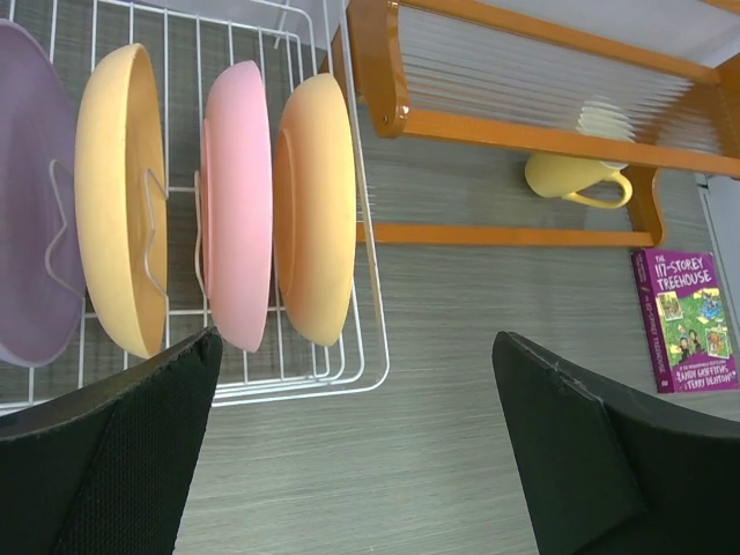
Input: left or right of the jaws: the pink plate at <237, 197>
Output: The answer is left.
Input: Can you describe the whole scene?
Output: A white wire rack on the left holds purple, pink and yellow-orange dishes standing on edge on a grey wood-look surface. To the right there is an orange-brown wooden frame with a clear ribbed shelf, a yellow mug behind it and a purple book lying nearby. Two black gripper fingers reach in from the bottom of the view.
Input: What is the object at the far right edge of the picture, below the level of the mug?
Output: It is a purple book called The 117-Storey Treehouse.
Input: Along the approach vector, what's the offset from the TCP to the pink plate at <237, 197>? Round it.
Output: Close to 10 centimeters.
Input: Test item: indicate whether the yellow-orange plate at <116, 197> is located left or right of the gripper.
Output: My answer: left.
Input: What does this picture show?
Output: It shows a white wire rack holding colourful dishes, next to a wooden-framed shelf, a yellow mug and a book, with dark gripper fingers in the foreground.
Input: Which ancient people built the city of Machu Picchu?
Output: The Inca built Machu Picchu.
